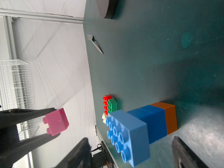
Give me the fingertip distance to the light blue long brick seen at (128, 136). Answer: about 0.3 in
